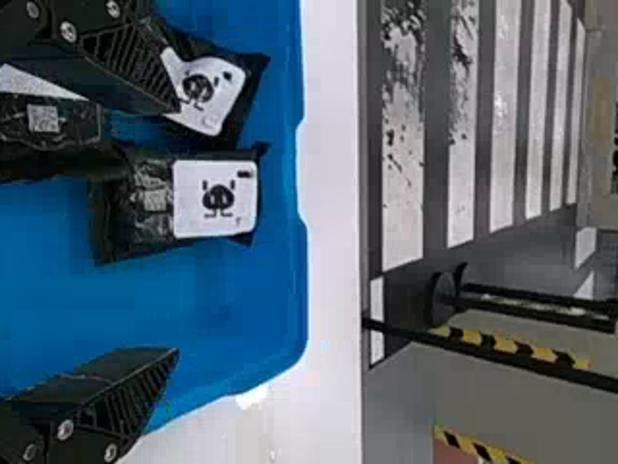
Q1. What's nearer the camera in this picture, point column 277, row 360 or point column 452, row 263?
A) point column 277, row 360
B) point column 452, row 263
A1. A

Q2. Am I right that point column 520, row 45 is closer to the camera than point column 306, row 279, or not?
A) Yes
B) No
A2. B

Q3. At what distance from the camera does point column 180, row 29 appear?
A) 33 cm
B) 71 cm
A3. A

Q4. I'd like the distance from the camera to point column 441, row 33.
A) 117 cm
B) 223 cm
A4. B

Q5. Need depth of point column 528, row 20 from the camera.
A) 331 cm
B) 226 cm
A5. A

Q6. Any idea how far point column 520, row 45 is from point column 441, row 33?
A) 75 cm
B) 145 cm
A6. B

